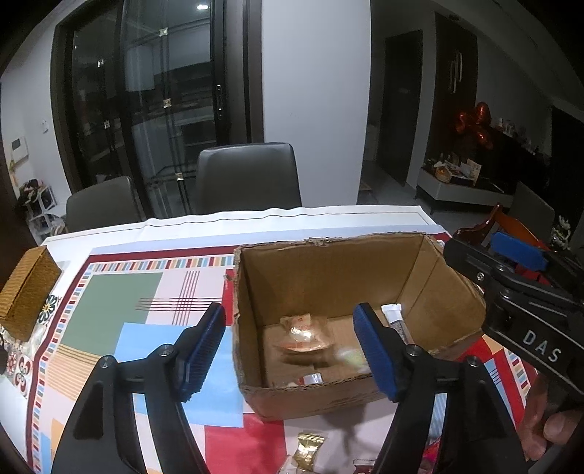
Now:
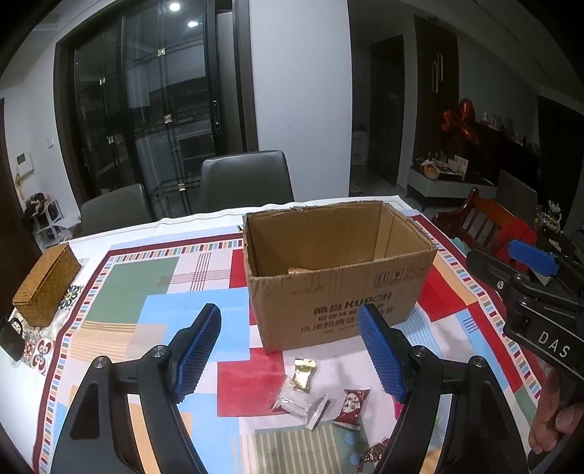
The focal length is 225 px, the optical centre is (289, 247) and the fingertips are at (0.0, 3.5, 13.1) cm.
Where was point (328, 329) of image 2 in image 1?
[340, 395]
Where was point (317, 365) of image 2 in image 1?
[324, 440]
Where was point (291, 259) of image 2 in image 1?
[298, 301]
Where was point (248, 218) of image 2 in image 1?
[243, 253]
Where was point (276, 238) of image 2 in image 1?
[279, 278]
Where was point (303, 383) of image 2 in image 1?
[308, 460]
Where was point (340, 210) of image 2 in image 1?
[370, 244]
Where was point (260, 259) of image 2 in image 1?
[258, 300]
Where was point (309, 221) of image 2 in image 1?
[326, 256]
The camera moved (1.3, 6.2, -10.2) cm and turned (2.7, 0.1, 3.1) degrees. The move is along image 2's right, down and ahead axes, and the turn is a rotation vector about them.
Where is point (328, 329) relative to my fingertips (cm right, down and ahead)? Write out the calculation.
Match in image 1: (340, 395)
Lens distortion: too large to triangulate
Depth ≈ 28.3 cm
Right of the camera ≈ 5.2 cm
Down from the camera ≈ 10.9 cm
Offset = (right, down, depth) - fingertips = (5.2, 10.9, 28.3) - (0.0, 3.5, 13.1) = (5.2, 7.4, 15.2) cm
Between the fingers? no
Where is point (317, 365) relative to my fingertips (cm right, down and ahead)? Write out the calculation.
Match in image 1: (324, 440)
Lens distortion: too large to triangulate
Depth ≈ 28.3 cm
Right of the camera ≈ 3.9 cm
Down from the camera ≈ 16.6 cm
Offset = (right, down, depth) - fingertips = (3.9, 16.6, 28.3) - (0.0, 3.5, 13.1) = (3.9, 13.1, 15.2) cm
Between the fingers? no
